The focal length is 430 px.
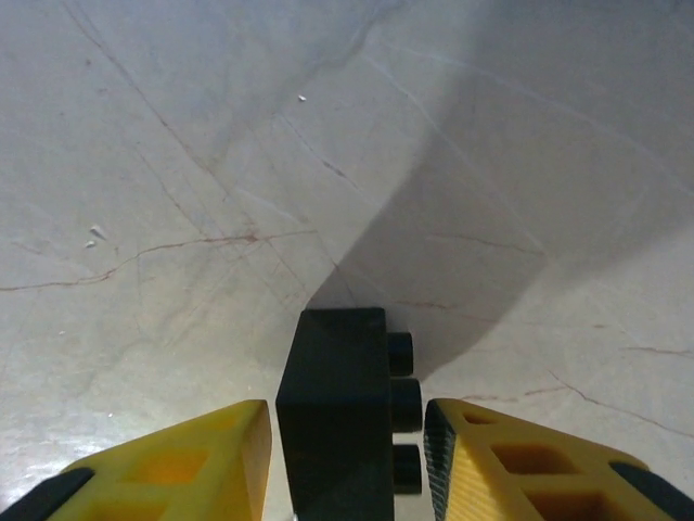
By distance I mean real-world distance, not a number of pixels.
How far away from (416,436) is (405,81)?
0.085m

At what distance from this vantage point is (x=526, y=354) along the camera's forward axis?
9.9 centimetres

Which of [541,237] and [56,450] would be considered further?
[56,450]

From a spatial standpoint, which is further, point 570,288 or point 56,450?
point 56,450

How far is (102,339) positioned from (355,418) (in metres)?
0.071

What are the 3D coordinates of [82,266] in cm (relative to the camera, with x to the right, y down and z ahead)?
(-6.0, 0.1, 9.7)

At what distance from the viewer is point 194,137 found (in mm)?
85

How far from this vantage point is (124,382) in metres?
0.110

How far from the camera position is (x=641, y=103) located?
0.254 feet

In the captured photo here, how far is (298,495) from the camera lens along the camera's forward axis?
76mm

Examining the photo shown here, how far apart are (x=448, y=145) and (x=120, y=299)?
0.266 ft

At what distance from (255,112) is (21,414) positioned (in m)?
0.106

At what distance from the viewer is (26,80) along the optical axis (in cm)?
8.2

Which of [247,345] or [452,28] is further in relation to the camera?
[247,345]

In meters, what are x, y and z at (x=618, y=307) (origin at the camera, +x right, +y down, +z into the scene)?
(0.061, 0.010, 0.093)

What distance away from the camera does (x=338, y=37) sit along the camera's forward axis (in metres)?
0.076

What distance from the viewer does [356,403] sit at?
0.225 ft

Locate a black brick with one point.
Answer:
[331,401]
